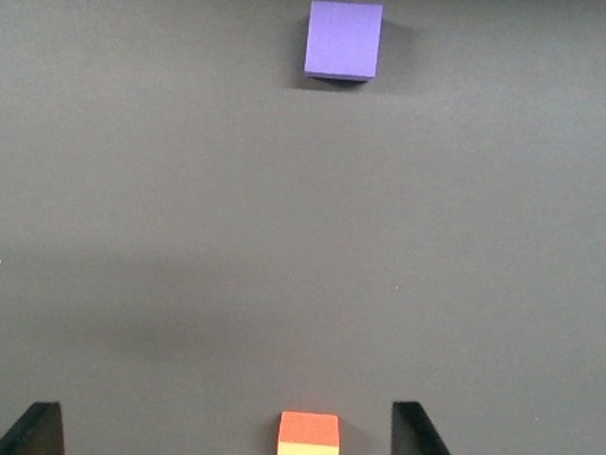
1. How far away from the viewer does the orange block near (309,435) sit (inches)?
22.3
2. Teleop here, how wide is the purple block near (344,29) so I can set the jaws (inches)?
2.4
